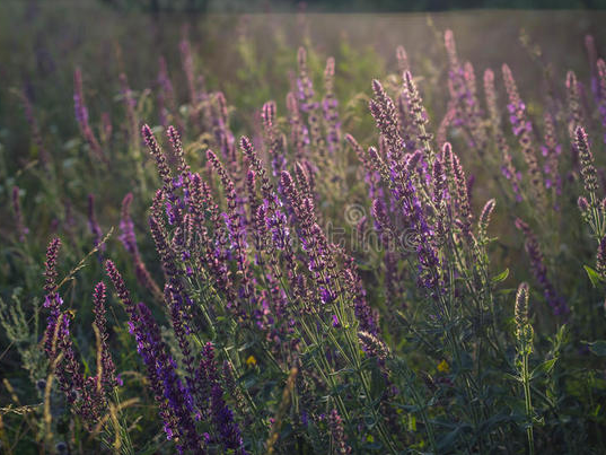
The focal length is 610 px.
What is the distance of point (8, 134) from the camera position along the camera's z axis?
6372mm

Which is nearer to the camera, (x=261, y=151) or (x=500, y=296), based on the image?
(x=500, y=296)

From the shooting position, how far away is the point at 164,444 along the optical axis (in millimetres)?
2591

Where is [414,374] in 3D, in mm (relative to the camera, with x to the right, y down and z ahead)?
(424, 557, 2309)

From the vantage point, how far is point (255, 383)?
2413 millimetres

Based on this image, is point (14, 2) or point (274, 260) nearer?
point (274, 260)

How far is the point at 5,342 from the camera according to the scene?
3.68 meters

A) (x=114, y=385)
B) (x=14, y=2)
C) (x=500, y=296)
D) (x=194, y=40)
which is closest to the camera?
(x=114, y=385)

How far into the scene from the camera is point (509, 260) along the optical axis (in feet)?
12.0

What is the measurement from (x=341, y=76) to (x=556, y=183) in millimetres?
3965

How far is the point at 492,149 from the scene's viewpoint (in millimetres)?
3861

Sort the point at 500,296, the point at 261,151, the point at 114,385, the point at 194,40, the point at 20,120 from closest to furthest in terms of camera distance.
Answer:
the point at 114,385 → the point at 500,296 → the point at 261,151 → the point at 20,120 → the point at 194,40

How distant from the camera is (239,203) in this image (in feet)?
9.56

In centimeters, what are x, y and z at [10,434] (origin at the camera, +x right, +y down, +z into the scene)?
(-140, 99, 290)

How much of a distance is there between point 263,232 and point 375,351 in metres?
0.58

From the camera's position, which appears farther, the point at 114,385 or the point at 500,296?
the point at 500,296

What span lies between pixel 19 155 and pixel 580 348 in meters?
5.51

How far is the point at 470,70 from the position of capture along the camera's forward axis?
3499 millimetres

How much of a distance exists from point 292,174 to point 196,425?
1.50 meters

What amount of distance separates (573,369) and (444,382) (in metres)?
0.61

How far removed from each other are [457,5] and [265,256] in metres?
9.84

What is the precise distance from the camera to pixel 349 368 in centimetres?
208

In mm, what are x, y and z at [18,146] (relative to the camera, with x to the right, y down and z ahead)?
(-2990, -854, 6373)
